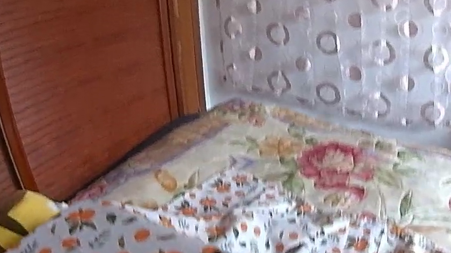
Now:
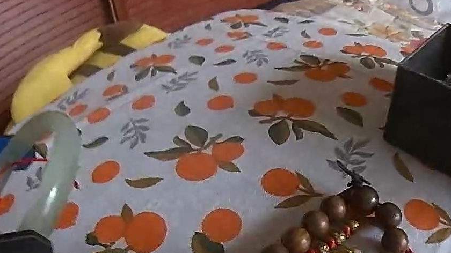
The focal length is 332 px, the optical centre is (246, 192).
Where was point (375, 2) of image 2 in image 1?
[271, 111]
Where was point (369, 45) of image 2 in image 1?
[172, 252]
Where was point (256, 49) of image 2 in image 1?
out of view
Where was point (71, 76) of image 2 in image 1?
out of view
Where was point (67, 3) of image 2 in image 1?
out of view
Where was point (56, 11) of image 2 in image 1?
out of view
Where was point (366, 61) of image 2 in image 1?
out of view
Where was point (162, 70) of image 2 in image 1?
out of view
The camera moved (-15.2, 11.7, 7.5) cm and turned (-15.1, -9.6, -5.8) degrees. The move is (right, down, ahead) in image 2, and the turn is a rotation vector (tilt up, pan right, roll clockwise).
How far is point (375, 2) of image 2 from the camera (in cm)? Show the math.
In image 1: (271, 111)
Lens distortion: too large to triangulate
Depth ≈ 111.6 cm
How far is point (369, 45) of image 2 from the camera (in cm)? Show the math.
In image 1: (172, 252)
Lens distortion: too large to triangulate
Depth ≈ 30.4 cm
